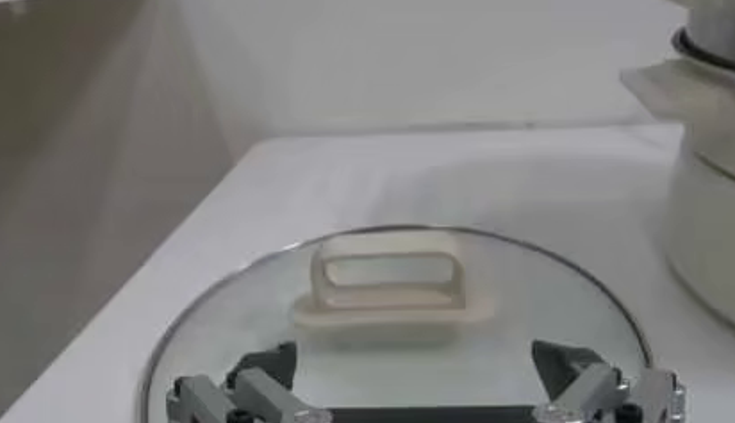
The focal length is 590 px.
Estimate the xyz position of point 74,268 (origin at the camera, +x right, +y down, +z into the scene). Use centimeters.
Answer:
(-41.5, 8.1, 83.8)

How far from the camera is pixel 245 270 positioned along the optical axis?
1.431 feet

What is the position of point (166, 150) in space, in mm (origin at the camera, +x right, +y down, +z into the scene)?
(-253, -77, 749)

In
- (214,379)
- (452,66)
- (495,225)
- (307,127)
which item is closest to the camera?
(214,379)

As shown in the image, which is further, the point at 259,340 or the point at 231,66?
the point at 231,66

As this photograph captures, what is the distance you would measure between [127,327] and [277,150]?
331 millimetres

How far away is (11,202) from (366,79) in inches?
20.27

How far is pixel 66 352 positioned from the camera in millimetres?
367

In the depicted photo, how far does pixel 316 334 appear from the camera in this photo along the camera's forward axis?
355 millimetres

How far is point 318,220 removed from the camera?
50.7 cm

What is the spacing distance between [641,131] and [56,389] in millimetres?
602

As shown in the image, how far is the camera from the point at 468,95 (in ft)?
2.217

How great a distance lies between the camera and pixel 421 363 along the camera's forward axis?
328 millimetres

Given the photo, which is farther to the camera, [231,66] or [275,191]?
[231,66]

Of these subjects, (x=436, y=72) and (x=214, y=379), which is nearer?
(x=214, y=379)

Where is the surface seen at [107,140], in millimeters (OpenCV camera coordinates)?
(-328, -90, 751)

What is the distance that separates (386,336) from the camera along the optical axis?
0.347 m

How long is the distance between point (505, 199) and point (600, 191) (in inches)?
3.30

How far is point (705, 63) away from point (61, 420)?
1.273ft

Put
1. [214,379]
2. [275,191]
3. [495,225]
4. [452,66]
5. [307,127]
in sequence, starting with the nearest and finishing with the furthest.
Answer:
[214,379]
[495,225]
[275,191]
[452,66]
[307,127]

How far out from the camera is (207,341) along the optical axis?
0.360 metres

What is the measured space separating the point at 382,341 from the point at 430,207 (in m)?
0.192

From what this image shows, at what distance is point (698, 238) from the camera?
33.8cm
